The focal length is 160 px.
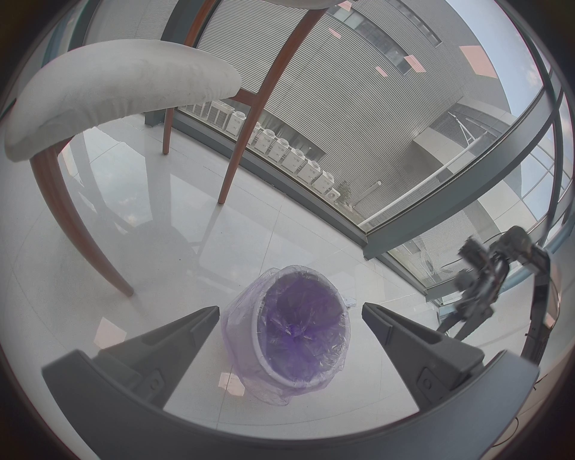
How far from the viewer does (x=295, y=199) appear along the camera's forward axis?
793 mm

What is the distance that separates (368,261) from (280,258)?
678 millimetres

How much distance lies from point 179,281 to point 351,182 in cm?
84.1

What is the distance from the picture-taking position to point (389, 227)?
2.799 ft

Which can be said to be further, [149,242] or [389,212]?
[389,212]

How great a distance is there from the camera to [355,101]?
47.7 cm

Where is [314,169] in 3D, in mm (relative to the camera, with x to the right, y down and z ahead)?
(133, -313, 743)

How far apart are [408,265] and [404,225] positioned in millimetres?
688

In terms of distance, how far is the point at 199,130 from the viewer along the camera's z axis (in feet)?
1.921

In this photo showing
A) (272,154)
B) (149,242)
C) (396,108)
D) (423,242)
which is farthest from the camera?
(423,242)

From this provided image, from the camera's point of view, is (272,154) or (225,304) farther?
(272,154)

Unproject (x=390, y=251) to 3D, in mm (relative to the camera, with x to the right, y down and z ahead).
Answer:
(809, 159, 1094)

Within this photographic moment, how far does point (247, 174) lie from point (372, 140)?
1.948 feet

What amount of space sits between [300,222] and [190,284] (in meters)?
0.530

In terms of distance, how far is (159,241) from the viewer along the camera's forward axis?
1.233 ft

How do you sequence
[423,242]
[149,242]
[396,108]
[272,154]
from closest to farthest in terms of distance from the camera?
[149,242] → [396,108] → [272,154] → [423,242]

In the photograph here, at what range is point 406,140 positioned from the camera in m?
0.532

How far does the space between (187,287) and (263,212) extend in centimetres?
40.2

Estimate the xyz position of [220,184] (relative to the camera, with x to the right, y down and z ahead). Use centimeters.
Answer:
(-27.8, -19.4, 59.6)

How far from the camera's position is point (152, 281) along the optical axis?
32.0 centimetres

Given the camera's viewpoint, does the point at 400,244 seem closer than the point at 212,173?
No

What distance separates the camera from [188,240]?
17.03 inches

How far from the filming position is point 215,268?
443 mm
